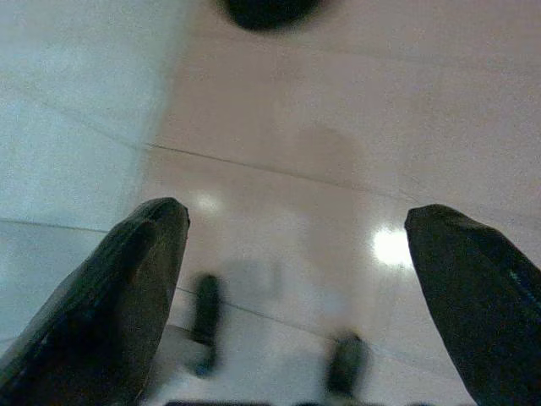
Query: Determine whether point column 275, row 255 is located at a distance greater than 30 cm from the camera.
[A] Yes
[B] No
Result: A
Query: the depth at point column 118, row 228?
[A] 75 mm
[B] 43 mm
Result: A
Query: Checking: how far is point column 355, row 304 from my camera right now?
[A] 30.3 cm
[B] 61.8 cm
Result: B
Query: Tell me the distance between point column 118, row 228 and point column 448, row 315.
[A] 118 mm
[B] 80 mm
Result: B
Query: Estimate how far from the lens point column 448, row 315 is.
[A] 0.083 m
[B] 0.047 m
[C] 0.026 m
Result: A
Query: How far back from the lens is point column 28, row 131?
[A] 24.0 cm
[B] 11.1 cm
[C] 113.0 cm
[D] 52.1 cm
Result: D
